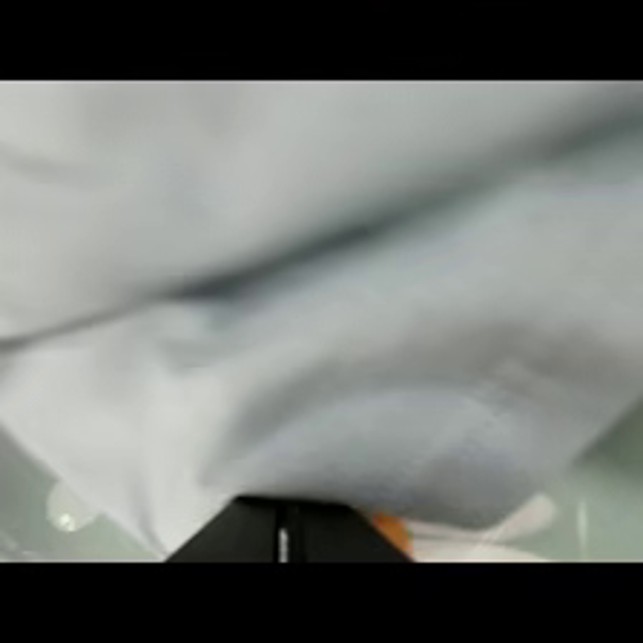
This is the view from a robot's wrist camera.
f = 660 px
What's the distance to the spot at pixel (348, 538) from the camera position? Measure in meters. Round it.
about 0.14 m

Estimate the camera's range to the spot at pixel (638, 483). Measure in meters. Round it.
about 0.14 m

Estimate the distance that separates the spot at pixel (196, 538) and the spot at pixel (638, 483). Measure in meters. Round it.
about 0.10 m

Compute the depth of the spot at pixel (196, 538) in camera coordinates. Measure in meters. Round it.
about 0.14 m

